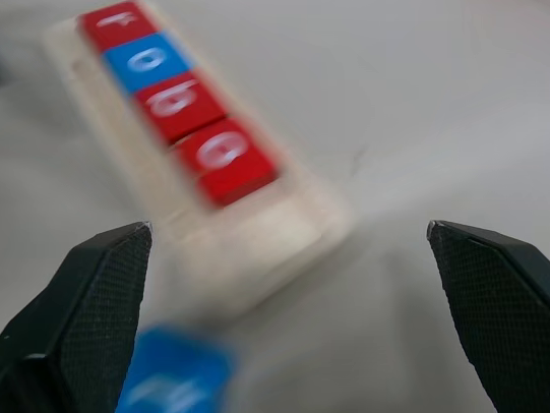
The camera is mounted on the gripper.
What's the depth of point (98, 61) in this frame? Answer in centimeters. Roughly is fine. 19
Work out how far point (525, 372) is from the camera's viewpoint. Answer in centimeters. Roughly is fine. 7
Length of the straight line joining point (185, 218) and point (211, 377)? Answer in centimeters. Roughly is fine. 6
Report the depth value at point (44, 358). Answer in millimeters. 54
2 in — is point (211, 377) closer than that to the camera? nope
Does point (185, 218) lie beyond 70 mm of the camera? yep
